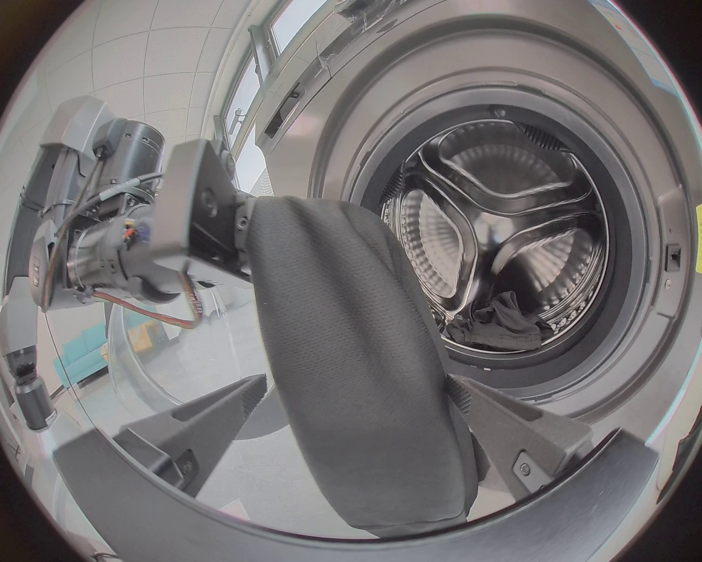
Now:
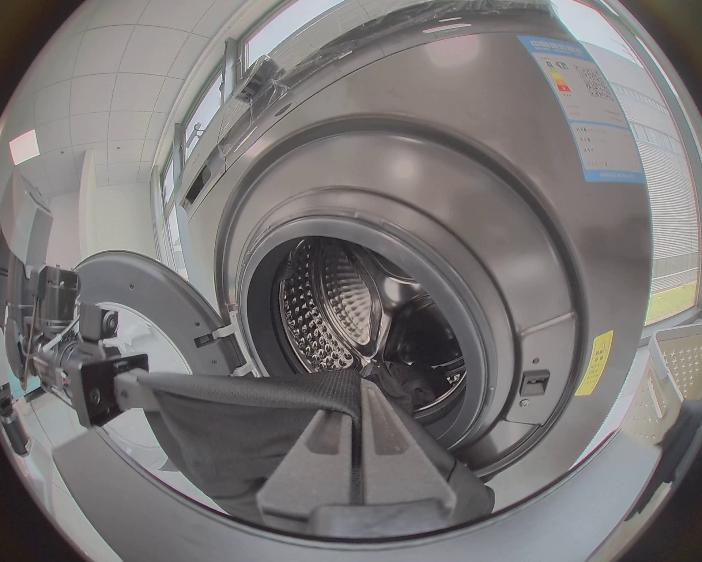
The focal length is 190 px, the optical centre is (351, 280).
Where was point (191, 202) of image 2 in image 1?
[272, 136]
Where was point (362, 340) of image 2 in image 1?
[446, 293]
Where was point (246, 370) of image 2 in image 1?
hidden
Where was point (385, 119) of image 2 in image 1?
out of view
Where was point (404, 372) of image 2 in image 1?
[519, 307]
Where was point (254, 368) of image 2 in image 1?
hidden
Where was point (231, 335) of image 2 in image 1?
hidden
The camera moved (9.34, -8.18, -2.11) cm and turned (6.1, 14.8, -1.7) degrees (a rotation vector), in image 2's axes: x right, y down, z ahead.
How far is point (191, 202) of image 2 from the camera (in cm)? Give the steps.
Match in image 1: (272, 136)
Lens distortion: too large to triangulate
Depth by eye: about 26.7 cm
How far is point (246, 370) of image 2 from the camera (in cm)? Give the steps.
Match in image 1: hidden, so can't triangulate
Depth by eye: about 28.7 cm
